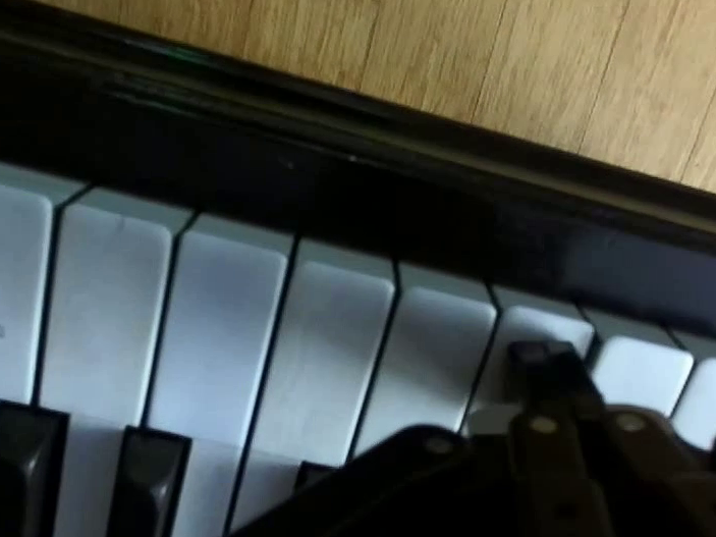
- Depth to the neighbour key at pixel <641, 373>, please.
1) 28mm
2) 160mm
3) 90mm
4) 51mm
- 2) 160mm
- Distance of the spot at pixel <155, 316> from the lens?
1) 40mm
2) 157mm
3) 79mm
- 2) 157mm
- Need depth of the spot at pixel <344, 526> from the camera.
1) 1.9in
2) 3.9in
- 2) 3.9in
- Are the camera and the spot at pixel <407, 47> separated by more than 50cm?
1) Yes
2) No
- 1) Yes
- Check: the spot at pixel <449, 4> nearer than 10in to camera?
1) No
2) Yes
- 1) No
